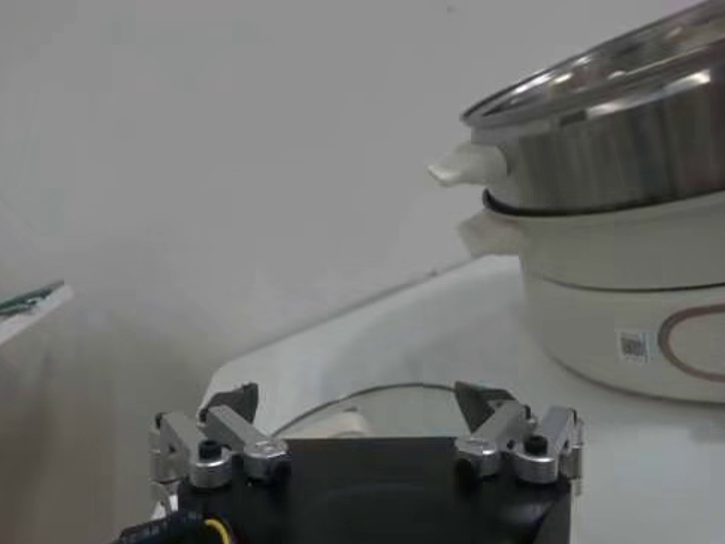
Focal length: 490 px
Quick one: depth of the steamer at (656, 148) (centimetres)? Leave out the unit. 26.6
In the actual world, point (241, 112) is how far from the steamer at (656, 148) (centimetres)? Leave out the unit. 51.3
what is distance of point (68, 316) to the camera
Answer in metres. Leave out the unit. 0.708
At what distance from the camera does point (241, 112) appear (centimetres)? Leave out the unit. 64.3
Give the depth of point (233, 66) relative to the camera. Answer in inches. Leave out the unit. 24.6
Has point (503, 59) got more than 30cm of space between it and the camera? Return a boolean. true
